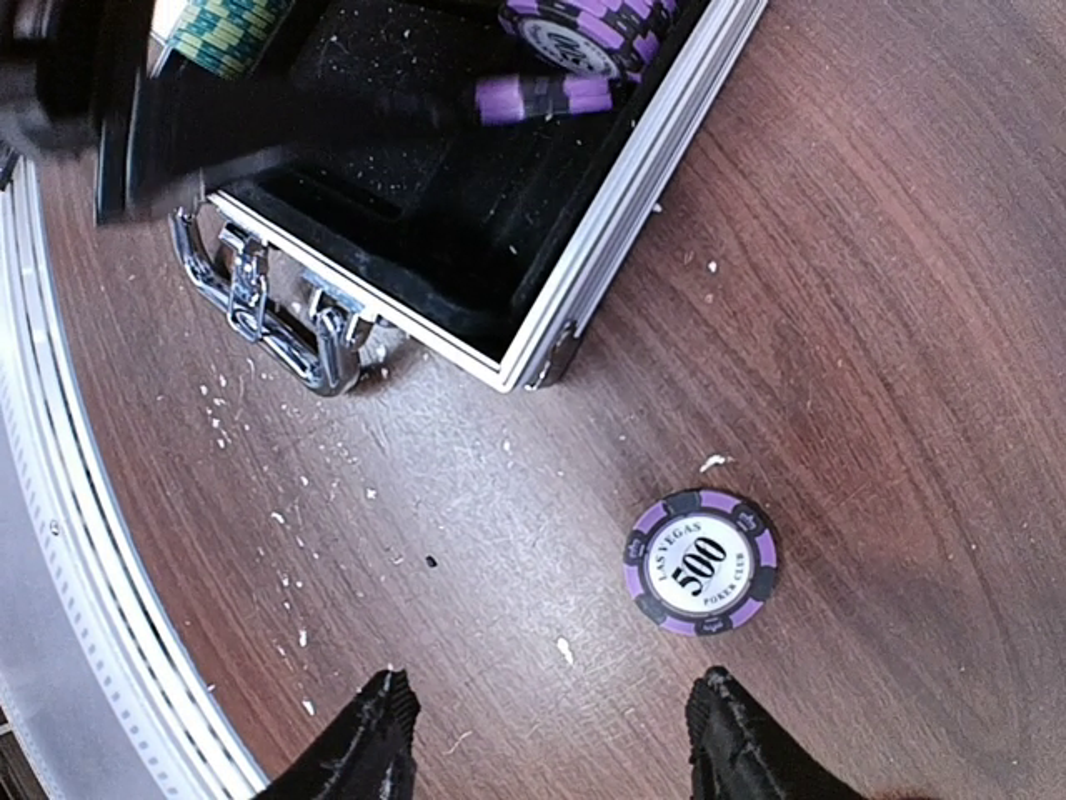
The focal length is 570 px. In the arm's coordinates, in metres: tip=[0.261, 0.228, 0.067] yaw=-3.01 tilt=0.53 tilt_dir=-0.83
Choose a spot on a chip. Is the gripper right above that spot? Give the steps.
Chip: pixel (700, 562)
Where the gripper would land: (617, 600)
Error right in the picture ≈ 0.022 m
Error up in the picture ≈ 0.013 m
Picture right, in the arm's axes = (cos(yaw), sin(yaw)) = (cos(-3.01), sin(-3.01)) = (-0.991, -0.131)
Picture up, in the arm's axes = (-sin(yaw), cos(yaw)) = (0.131, -0.991)
Move = error right · picture right + error up · picture up = 0.022 · (-0.991, -0.131) + 0.013 · (0.131, -0.991) = (-0.020, -0.016) m
Target = tip + move = (0.261, 0.228) + (-0.020, -0.016) = (0.241, 0.212) m
Distance to move = √((-0.020)² + (-0.016)²) = 0.026 m
Lined up (within 0.02 m)? 0.026 ≥ 0.02, so no
